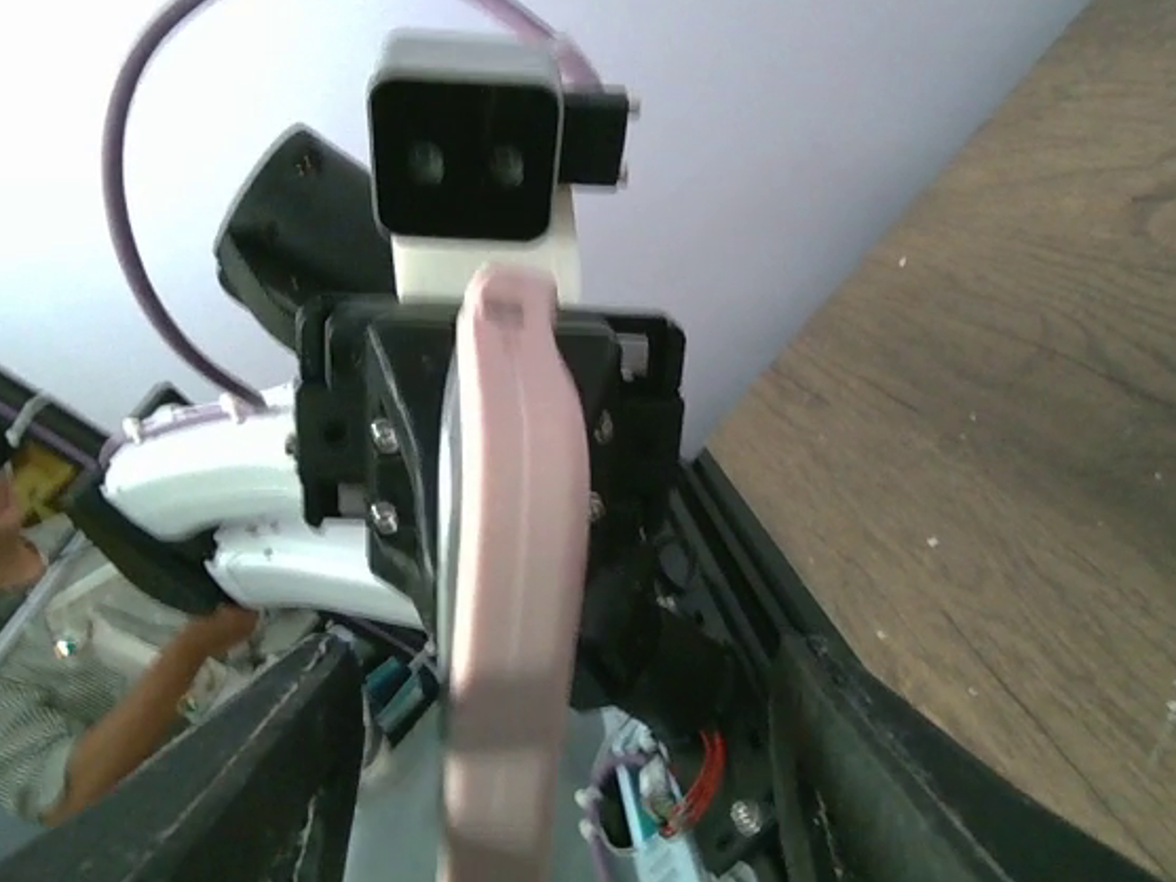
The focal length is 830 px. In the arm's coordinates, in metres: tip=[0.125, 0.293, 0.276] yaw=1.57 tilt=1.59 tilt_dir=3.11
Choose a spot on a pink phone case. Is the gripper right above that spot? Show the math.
Pink phone case: pixel (522, 425)
Spot straight below the gripper: (566, 685)
Offset right in the picture ≈ 0.017 m (as if seen from straight overhead; perspective puts the point's pixel left of the landing spot)
Offset up in the picture ≈ 0.012 m
Picture right, in the arm's axes = (cos(yaw), sin(yaw)) = (cos(1.57), sin(1.57)) = (0.001, 1.000)
Picture up, in the arm's axes = (-sin(yaw), cos(yaw)) = (-1.000, 0.001)
Move = offset right × picture right + offset up × picture up = 0.017 × (0.001, 1.000) + 0.012 × (-1.000, 0.001) = (-0.012, 0.017) m
Goal = tip + move = (0.125, 0.293) + (-0.012, 0.017) = (0.113, 0.310) m
Distance to move = √((-0.012)² + 0.017²) = 0.021 m
Lined up (within 0.02 m)? 0.021 ≥ 0.02, so no
